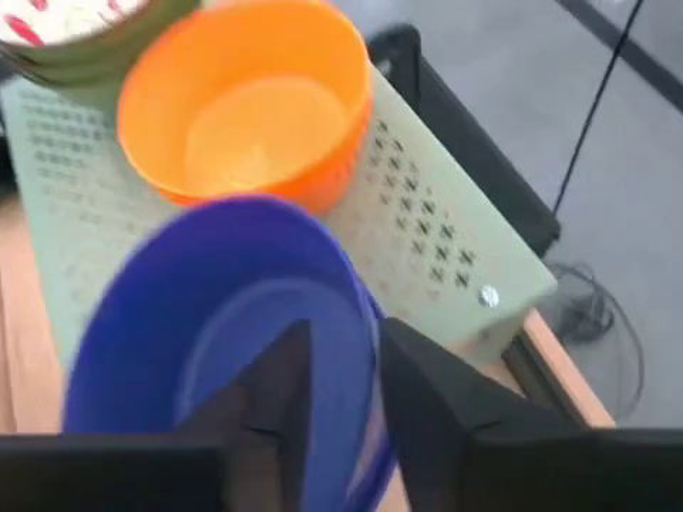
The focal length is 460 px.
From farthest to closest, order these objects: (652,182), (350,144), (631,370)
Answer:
1. (652,182)
2. (631,370)
3. (350,144)

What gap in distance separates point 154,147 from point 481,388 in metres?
0.207

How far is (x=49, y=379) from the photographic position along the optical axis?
0.383 meters

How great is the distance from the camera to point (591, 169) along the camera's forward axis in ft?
4.293

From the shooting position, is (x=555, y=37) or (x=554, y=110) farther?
(x=555, y=37)

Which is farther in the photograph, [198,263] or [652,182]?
[652,182]

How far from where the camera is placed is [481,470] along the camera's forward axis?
0.198 feet

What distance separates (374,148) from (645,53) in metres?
1.578

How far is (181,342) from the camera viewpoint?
186mm

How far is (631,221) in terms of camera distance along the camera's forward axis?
1.237 m

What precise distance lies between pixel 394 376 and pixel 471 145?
0.776m

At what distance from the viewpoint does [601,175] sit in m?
1.299

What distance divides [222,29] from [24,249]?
0.349 m

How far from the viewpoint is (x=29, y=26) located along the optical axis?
0.217m

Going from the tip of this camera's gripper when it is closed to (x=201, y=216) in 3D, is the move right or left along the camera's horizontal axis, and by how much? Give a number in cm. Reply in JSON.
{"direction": "left", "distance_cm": 5.5}

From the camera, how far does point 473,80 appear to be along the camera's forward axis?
4.892 feet

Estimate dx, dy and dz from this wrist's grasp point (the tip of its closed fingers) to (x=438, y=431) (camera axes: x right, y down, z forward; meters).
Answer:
(0.014, 0.007, -0.037)

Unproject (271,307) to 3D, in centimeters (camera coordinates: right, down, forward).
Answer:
(-2.9, 2.1, 18.5)

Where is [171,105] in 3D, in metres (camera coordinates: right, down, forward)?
(-0.091, -0.080, 0.240)

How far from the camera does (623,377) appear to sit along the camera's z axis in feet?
3.566

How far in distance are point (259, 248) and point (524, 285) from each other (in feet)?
0.386

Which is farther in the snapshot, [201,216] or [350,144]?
[350,144]

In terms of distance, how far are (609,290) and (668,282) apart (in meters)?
0.132

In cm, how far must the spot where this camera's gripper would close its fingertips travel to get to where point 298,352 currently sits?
2.7

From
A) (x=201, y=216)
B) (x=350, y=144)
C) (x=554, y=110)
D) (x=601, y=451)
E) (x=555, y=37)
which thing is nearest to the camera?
(x=601, y=451)

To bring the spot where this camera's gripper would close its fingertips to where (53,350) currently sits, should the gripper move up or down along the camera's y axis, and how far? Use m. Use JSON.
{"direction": "down", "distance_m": 0.065}

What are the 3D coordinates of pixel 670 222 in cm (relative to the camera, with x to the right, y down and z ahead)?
(82.1, -8.3, 122.3)
